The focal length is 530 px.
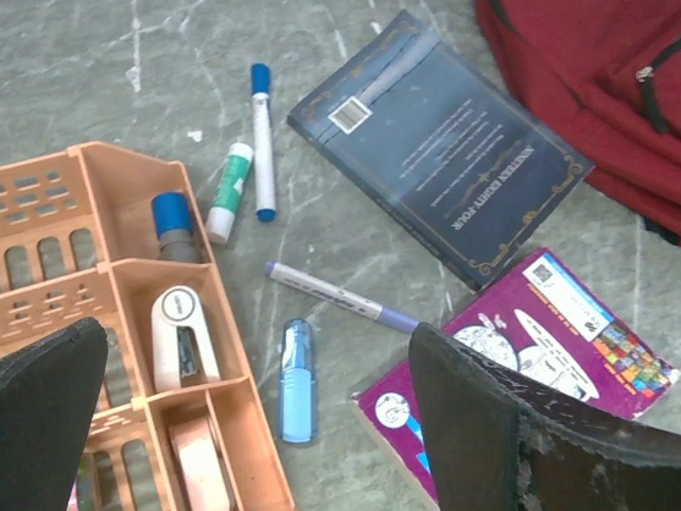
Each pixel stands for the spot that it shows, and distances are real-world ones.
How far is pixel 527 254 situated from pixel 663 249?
124mm

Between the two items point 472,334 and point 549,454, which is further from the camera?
point 472,334

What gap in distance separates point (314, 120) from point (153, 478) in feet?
0.975

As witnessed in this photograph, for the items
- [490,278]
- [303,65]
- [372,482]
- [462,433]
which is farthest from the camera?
[303,65]

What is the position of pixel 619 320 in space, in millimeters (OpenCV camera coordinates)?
(203, 48, 413)

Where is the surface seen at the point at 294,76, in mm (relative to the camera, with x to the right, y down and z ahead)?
(-42, -159, 469)

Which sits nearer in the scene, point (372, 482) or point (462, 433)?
point (462, 433)

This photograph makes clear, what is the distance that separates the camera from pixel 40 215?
1.177 feet

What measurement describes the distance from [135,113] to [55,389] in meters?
0.367

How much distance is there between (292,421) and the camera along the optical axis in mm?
352

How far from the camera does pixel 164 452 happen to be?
0.911 feet

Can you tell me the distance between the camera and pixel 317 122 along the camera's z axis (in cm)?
43.8

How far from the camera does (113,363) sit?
35.2 centimetres

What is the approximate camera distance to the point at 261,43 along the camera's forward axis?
47.6 centimetres

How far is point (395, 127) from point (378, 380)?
20.9 centimetres

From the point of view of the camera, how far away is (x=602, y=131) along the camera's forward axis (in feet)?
1.516

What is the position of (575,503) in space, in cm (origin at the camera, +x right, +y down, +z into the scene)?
(2.9, 3.1, 6.9)

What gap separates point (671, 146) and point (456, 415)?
42.4 centimetres

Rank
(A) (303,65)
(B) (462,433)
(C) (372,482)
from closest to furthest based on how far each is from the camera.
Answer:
(B) (462,433) < (C) (372,482) < (A) (303,65)

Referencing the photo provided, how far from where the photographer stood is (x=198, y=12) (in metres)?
0.475

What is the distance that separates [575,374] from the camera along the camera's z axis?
1.283ft

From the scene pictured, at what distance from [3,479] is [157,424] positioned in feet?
0.682

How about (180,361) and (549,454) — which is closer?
(549,454)
